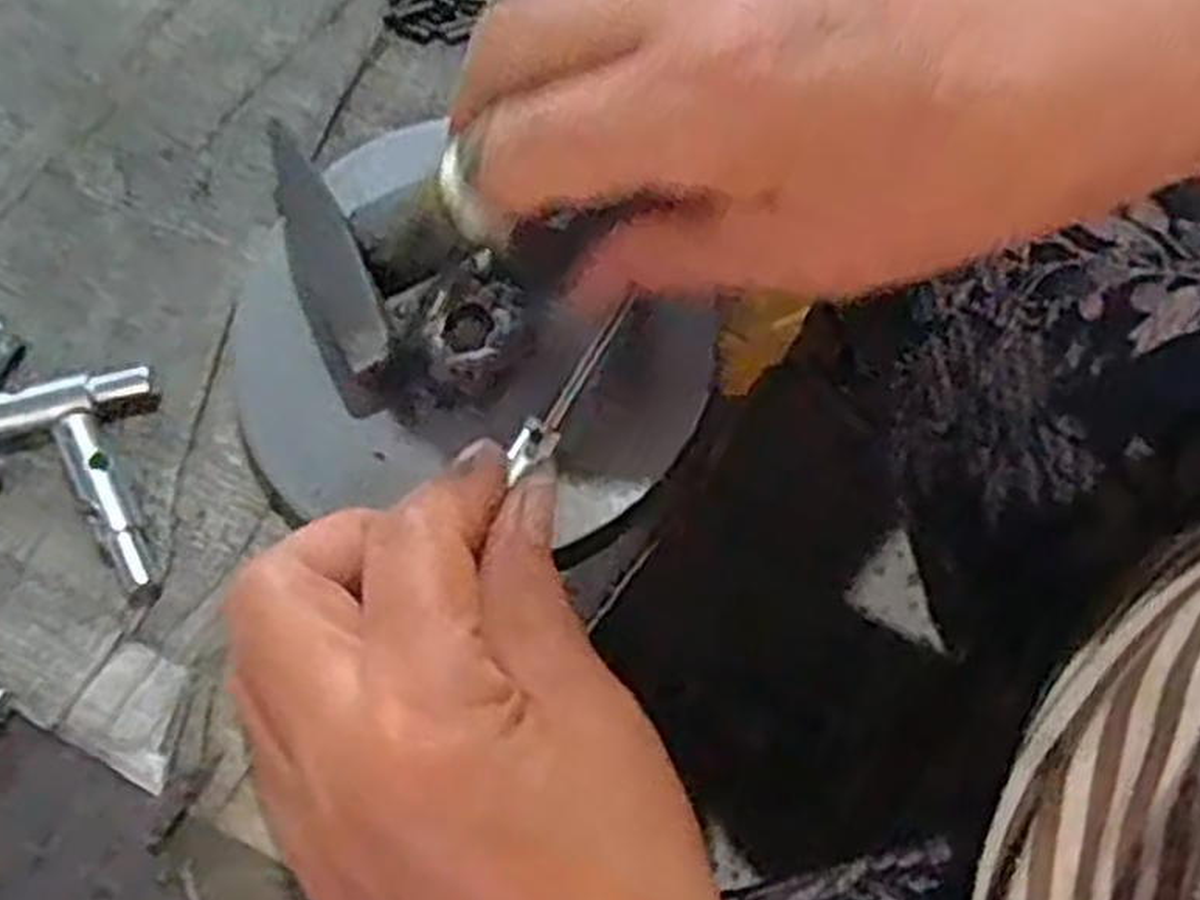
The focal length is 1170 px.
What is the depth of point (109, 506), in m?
0.30
